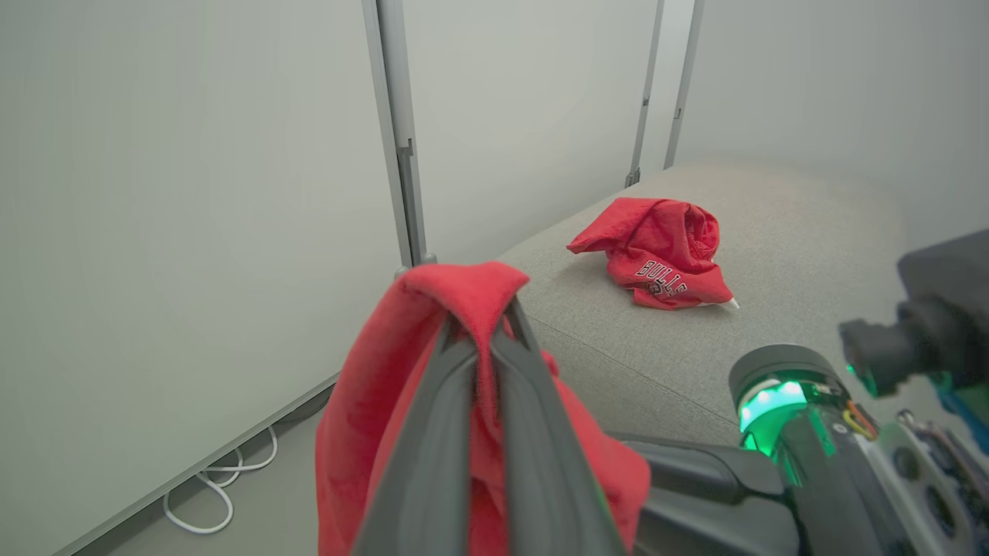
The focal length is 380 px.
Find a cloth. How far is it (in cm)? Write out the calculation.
Pixel: (657, 236)
Edges: (651, 306), (655, 199)
Size in the image = √((655 − 651)² + (306 − 199)²) = 107 px
Real size ≈ 13.5 cm
Depth = focal length × real size / size in the image = 380 × 13.5 / 107 = 47.9 cm
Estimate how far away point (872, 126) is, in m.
0.98
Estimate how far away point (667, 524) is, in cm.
9.5
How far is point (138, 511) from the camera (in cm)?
58.8
